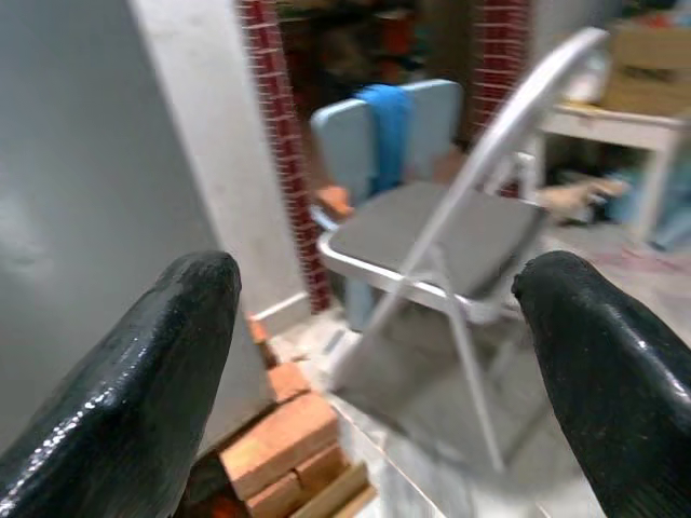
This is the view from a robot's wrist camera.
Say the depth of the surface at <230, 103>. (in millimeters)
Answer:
951 mm
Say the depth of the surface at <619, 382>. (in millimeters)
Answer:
67 mm
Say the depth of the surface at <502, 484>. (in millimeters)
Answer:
814 mm
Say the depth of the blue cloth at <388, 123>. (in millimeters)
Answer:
924 mm
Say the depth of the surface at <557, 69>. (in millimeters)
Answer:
488 mm
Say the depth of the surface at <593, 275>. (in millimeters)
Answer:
82 mm
